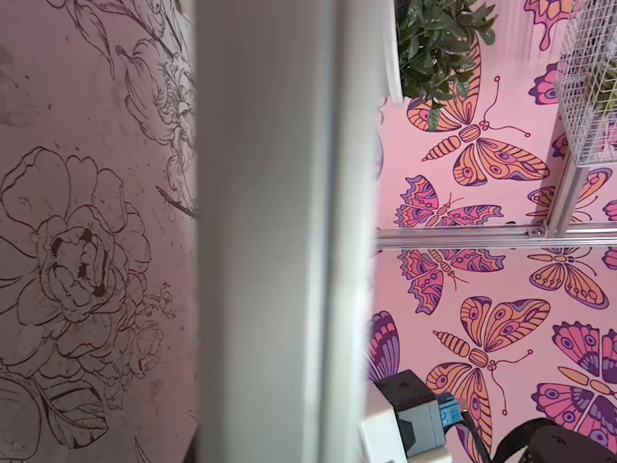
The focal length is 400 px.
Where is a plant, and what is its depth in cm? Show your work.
Location: (439, 22)
Endpoints: (397, 29), (492, 26)
Size in pixels = sqrt((492 - 397)^2 + (29 - 26)^2) = 95 px
Real size: about 8.0 cm
Depth = focal length * real size / size in pixels = 400 * 8.0 / 95 = 33.7 cm
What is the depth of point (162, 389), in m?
0.25
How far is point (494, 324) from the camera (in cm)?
77.2
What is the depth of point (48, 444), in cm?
17.6
